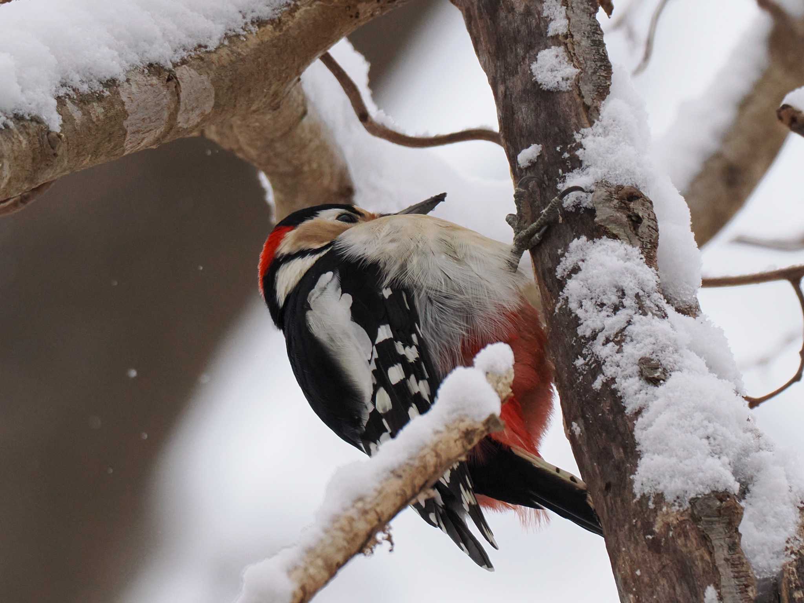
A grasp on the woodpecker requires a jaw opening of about 11.4 cm.
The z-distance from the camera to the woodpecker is 43.4 cm.
